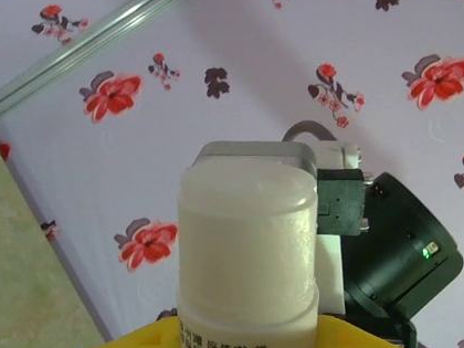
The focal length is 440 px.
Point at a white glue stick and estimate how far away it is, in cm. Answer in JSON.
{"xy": [248, 291], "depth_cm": 6.7}
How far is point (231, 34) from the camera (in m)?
0.779
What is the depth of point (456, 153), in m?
0.738
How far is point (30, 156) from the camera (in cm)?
80.1
